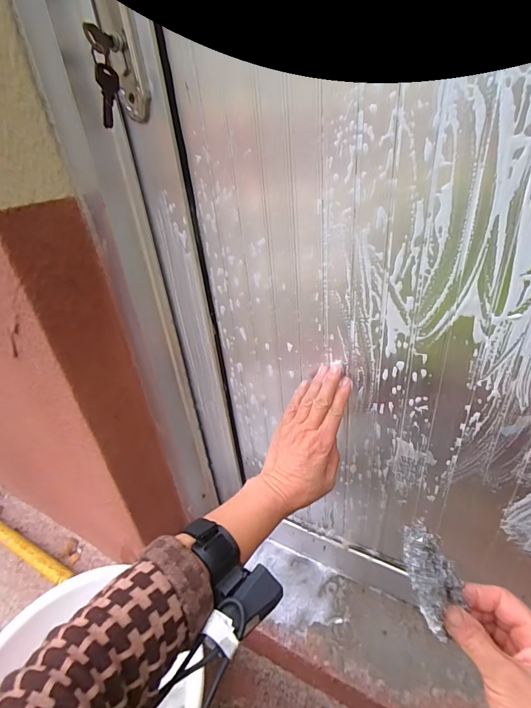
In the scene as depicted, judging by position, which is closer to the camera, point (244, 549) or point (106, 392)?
point (244, 549)

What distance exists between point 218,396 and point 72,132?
37.9cm

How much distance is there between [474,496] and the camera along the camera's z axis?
1.474ft

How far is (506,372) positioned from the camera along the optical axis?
351 millimetres

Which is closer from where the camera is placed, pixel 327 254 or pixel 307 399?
pixel 327 254

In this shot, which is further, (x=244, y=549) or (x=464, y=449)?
(x=464, y=449)

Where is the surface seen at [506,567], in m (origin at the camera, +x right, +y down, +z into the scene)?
(0.318, 0.281, 0.479)

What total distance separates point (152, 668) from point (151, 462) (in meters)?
0.39

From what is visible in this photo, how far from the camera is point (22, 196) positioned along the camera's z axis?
1.227 feet

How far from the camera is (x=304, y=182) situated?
1.156 feet

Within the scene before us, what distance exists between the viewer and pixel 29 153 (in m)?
0.37

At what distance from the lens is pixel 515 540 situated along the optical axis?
0.45 meters

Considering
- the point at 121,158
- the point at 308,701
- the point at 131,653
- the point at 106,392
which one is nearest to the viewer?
the point at 131,653

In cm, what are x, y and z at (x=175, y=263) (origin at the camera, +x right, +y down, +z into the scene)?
(-11.6, -11.7, 47.1)

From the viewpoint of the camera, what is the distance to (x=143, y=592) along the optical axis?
0.28 metres

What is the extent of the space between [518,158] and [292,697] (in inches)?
31.68

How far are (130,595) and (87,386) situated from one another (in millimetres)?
290

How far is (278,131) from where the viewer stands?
340 millimetres

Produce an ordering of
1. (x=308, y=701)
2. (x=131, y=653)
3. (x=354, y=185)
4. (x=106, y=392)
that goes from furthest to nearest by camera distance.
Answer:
1. (x=308, y=701)
2. (x=106, y=392)
3. (x=354, y=185)
4. (x=131, y=653)

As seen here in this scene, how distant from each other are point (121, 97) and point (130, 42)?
4.8 centimetres

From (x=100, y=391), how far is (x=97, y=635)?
1.053ft

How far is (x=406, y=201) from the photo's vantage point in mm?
315

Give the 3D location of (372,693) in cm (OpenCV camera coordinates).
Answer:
(15.4, 48.7, 52.2)
